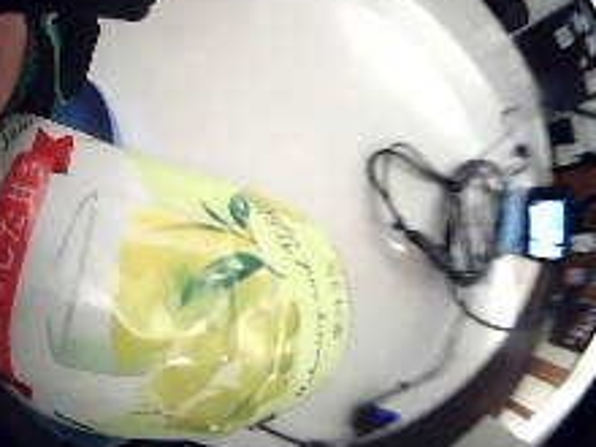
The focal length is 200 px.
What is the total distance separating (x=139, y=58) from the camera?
135 mm

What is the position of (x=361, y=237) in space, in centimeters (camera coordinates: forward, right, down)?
(20.2, 6.3, 1.4)

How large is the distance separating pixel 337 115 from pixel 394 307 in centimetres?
22.3

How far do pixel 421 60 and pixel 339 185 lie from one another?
23.0 centimetres

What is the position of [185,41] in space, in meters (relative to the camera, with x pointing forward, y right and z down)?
(0.146, -0.122, -0.196)

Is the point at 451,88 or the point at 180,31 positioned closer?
the point at 180,31

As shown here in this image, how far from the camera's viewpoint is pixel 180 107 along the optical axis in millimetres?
152

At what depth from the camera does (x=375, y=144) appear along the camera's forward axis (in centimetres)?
19.6

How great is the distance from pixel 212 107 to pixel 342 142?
13.0 cm

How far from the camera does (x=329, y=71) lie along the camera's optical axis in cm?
17.9

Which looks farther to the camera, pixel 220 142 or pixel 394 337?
pixel 394 337

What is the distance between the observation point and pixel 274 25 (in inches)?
6.45

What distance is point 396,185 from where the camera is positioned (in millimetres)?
206

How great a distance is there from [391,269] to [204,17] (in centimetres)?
36.7

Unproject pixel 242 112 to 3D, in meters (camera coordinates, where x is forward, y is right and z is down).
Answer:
(0.165, -0.050, -0.102)

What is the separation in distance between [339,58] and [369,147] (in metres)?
0.109

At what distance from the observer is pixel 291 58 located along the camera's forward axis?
0.559 ft

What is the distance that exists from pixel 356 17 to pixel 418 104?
0.470ft

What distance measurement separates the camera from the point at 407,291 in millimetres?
227

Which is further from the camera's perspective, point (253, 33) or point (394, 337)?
point (394, 337)

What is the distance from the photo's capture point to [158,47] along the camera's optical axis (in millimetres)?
139
